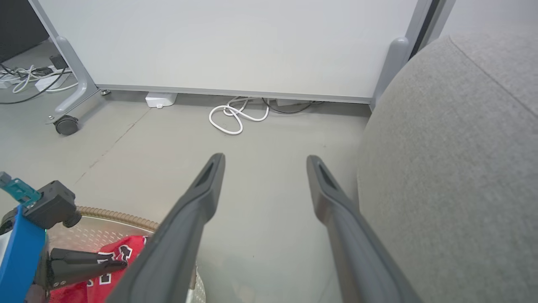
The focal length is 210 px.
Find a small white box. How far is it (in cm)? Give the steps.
Location: (157, 99)
Endpoints: (145, 99), (174, 101)
Size in the image = √((174 - 145)² + (101 - 99)²) = 29 px
Real size ≈ 9.8 cm
Depth = focal length × real size / size in the image = 210 × 9.8 / 29 = 71.0 cm
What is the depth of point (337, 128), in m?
0.622
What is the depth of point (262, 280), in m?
0.354
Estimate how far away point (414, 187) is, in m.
0.174
